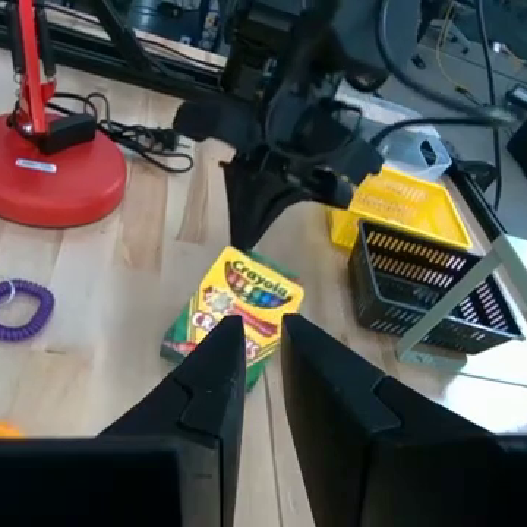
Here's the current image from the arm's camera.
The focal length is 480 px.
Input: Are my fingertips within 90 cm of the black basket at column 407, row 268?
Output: yes
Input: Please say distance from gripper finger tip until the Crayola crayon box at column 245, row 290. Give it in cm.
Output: approx. 25.5 cm
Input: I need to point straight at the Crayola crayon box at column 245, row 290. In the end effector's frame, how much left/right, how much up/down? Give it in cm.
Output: right by 0.3 cm, down by 9.5 cm
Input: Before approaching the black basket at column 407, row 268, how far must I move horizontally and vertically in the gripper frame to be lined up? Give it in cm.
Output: right by 18.5 cm, down by 13.6 cm
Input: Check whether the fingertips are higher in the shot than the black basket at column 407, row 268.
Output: no
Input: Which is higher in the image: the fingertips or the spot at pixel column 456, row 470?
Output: the fingertips
